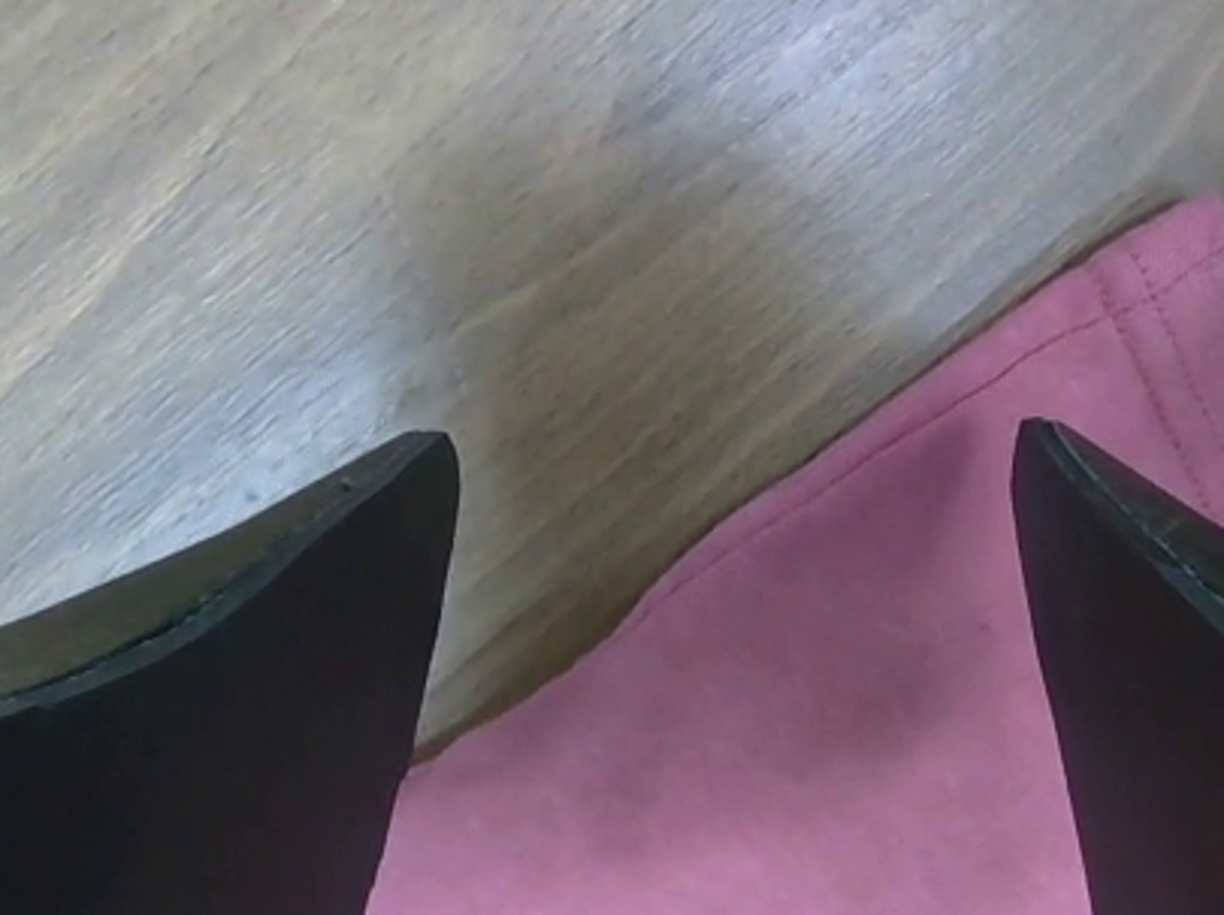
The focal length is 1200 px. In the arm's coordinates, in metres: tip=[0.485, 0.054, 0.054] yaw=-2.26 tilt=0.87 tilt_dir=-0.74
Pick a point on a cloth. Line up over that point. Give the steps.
Cloth: pixel (784, 807)
Where the gripper would land: (728, 438)
Offset right in the image ≈ 0.007 m
Offset up in the image ≈ -0.055 m
Image right, in the arm's axes = (cos(yaw), sin(yaw)) = (cos(-2.26), sin(-2.26)) = (-0.636, -0.772)
Image up, in the arm's axes = (-sin(yaw), cos(yaw)) = (0.772, -0.636)
Move = offset right × image right + offset up × image up = 0.007 × (-0.636, -0.772) + (-0.055) × (0.772, -0.636) = (-0.047, 0.030) m
Target = tip + move = (0.485, 0.054) + (-0.047, 0.030) = (0.438, 0.084) m
Length of the move = √((-0.047)² + 0.030²) = 0.056 m
Lined up before moving (within 0.02 m)? 0.056 ≥ 0.02, so no
